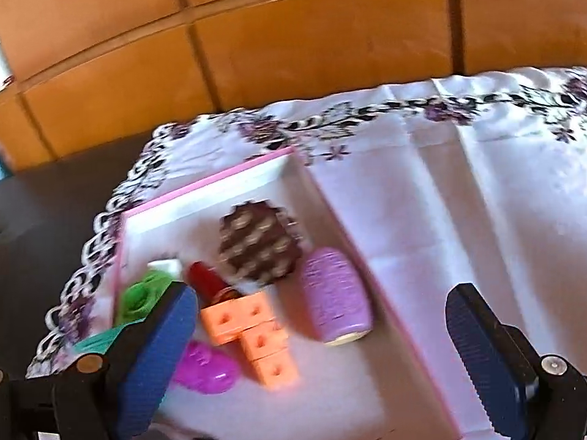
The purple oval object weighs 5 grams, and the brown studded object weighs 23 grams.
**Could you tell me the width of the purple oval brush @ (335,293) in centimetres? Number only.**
4.0

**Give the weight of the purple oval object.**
The purple oval object weighs 5 grams.

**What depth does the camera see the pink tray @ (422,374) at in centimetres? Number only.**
18.0

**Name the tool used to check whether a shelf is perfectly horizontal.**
A spirit level

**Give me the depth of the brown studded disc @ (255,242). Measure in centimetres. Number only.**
25.4

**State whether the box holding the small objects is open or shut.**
The box is open.

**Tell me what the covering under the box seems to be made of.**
It seems to be made of fabric.

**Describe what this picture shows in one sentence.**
A gripper's two fingers are over a pink-rimmed white box of small colourful objects, which sits on a white cloth with a dark floral border.

